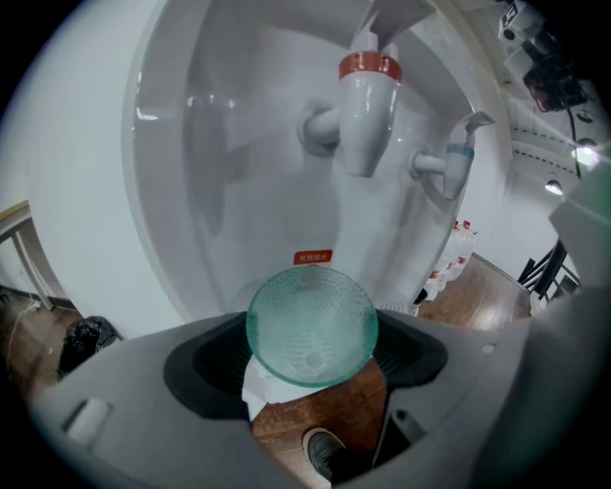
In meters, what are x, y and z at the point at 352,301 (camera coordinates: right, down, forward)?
(0.033, 0.043, 0.098)

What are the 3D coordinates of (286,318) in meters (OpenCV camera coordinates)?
(-0.014, 0.052, 0.092)

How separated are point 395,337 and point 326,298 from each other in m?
0.052

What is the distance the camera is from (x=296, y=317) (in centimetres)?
9.3

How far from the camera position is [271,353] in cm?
8.0

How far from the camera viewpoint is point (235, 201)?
109 millimetres

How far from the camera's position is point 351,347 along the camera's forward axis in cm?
8.7

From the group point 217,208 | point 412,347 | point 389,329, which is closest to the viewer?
point 412,347

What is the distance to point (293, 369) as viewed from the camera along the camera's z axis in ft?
0.255

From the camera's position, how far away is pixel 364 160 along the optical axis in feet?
0.242

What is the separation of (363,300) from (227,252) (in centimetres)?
12.3

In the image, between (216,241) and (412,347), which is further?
(216,241)

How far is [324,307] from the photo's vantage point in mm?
97

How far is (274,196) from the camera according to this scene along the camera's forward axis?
0.115 m

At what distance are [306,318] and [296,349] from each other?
0.072 feet

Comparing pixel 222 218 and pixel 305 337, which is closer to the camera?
pixel 305 337

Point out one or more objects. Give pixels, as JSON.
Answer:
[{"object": "blue-collared tap", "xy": [451, 168]}, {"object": "red-collared tap", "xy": [368, 111]}, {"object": "green glass cup", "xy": [312, 323]}]

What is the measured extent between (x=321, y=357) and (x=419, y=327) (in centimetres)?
6.6
